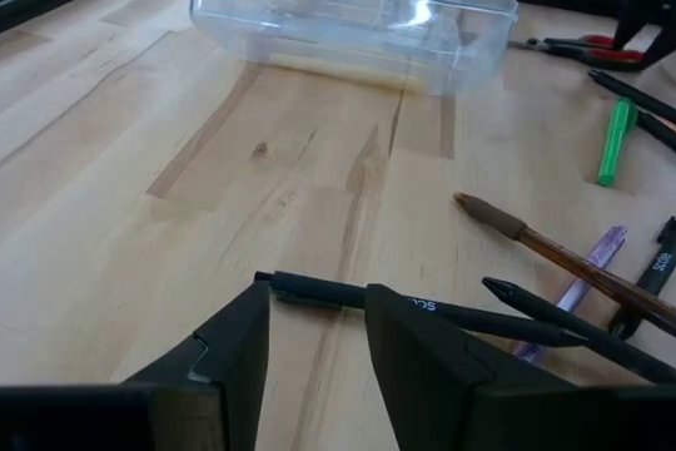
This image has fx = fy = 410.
<question>To centre the brown brush seen at column 619, row 288 by extending the frame, which side should I extend, left or right?</question>
<answer>right</answer>
<question>If you stood opposite the camera facing the lens, which side is the brown brush seen at column 619, row 288 on, left or right?</question>
<answer>left</answer>
